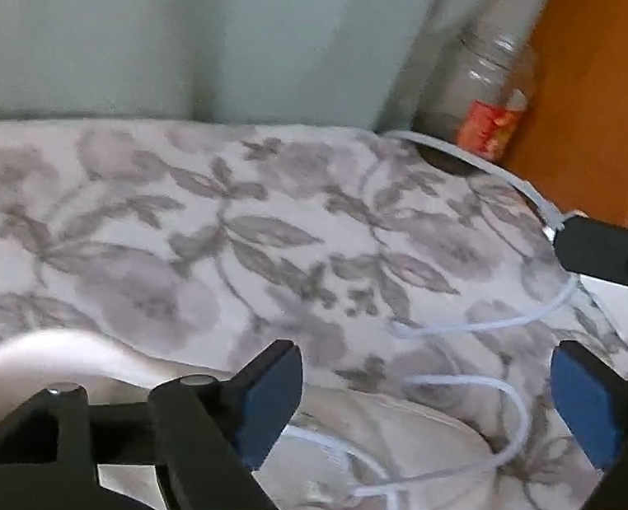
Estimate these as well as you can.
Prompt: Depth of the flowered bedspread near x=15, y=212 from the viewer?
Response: around 0.331 metres

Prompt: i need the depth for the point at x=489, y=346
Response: around 0.354 metres

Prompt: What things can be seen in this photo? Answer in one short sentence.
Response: A floral cloth, a white cord, a clear container with a red label, a pale green curtain-like cloth, a pale item at the bottom and parts of a black and blue gripper.

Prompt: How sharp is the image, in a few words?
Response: Slightly soft and grainy

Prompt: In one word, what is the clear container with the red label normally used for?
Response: Storage

